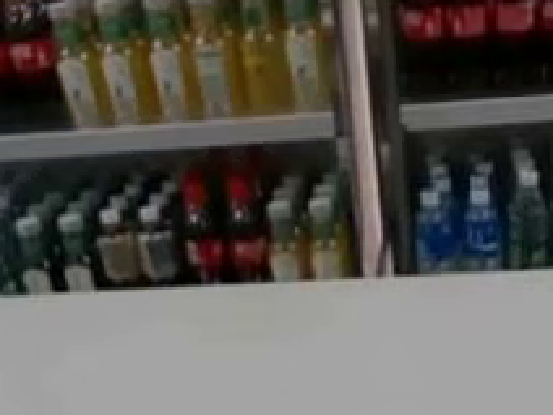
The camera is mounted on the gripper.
- the depth at the spot at pixel (322, 105)? Round it. Say it as you would aloud.
- five feet
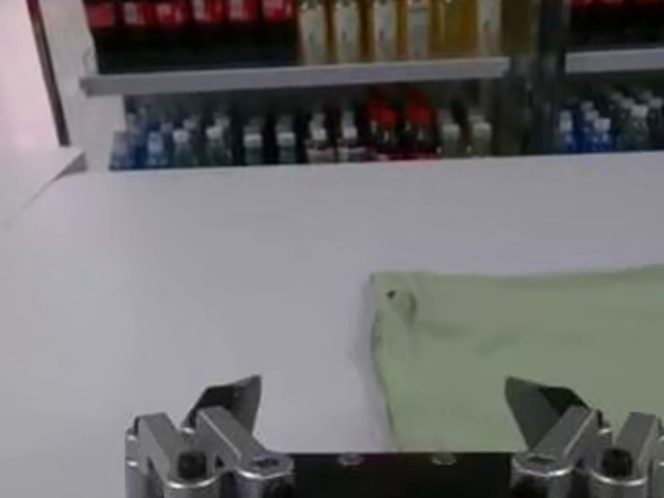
- the depth at the shirt at pixel (657, 377)? Round it. Say it as you would aloud.
- one foot
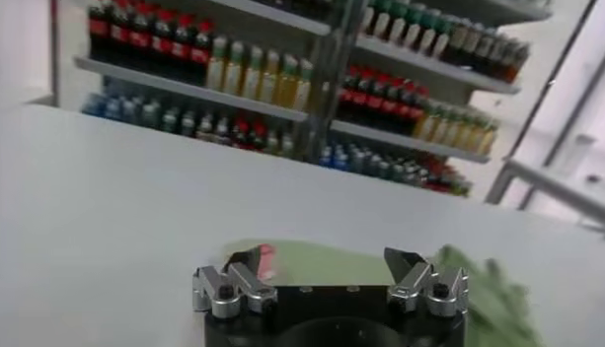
- the depth at the spot at pixel (413, 165)? Round it. Say it as you would aloud.
- five feet
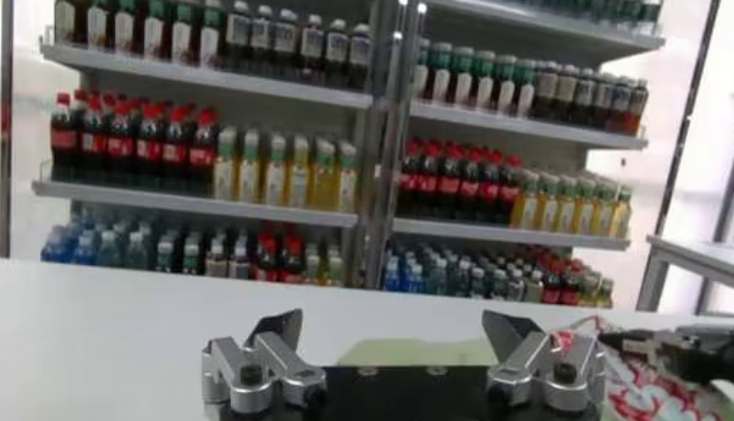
- the depth at the spot at pixel (234, 48)? Round it. Say it as you would aloud.
- four feet
